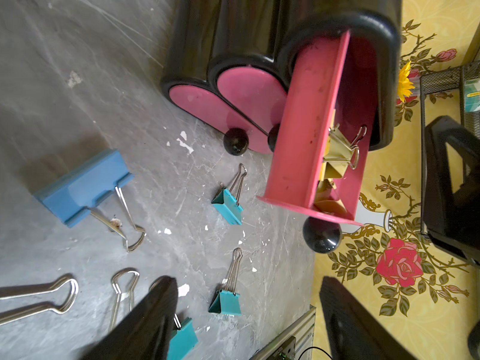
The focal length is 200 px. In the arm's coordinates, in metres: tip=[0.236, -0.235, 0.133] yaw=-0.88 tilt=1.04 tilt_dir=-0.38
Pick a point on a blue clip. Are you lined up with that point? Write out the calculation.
Blue clip: at (84, 187)
Going straight down, the gripper lands at: (118, 236)
Offset right in the picture ≈ -0.027 m
Offset up in the picture ≈ 0.043 m
Picture right, in the arm's axes = (cos(yaw), sin(yaw)) = (cos(-0.88), sin(-0.88)) = (0.637, -0.771)
Picture up, in the arm's axes = (-sin(yaw), cos(yaw)) = (0.771, 0.637)
Move = offset right × picture right + offset up × picture up = -0.027 × (0.637, -0.771) + 0.043 × (0.771, 0.637) = (0.016, 0.048) m
Goal = tip + move = (0.236, -0.235) + (0.016, 0.048) = (0.252, -0.187) m
Length of the move = √(0.016² + 0.048²) = 0.051 m
Lined up (within 0.02 m)? 0.051 ≥ 0.02, so no
